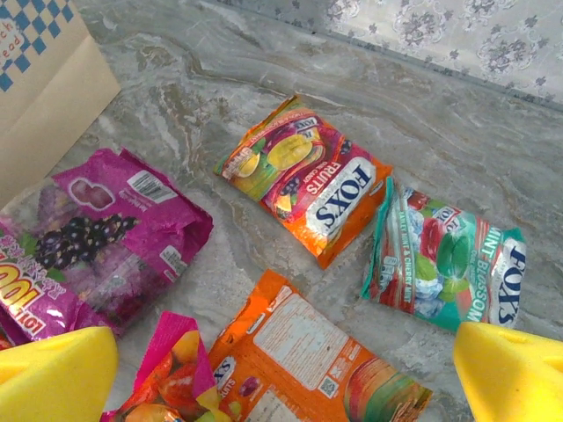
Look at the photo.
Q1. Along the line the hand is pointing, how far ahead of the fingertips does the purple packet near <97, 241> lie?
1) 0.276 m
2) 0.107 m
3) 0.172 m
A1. 3)

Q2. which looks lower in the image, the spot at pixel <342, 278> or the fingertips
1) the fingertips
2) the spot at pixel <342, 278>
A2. 1)

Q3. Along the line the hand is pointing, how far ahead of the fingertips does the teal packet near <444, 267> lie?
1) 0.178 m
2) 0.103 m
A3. 1)

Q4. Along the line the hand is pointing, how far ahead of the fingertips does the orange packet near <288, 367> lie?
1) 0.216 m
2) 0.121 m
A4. 2)

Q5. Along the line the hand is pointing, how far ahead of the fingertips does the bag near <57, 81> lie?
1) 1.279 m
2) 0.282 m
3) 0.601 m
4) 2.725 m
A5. 2)

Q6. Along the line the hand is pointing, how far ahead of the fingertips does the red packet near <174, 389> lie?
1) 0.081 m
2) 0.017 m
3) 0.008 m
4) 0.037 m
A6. 1)

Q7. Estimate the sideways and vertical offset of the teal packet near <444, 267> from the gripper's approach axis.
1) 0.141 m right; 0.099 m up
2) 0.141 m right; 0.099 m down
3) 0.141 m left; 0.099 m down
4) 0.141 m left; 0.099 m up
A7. 2)

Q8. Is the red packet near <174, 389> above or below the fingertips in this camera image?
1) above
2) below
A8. 2)

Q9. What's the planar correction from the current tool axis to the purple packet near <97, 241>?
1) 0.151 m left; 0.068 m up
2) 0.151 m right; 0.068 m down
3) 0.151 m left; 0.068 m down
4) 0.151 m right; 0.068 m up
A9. 3)

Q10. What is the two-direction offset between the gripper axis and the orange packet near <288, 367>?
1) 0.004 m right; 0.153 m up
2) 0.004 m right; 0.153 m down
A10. 2)

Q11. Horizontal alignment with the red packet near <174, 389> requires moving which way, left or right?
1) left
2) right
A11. 1)

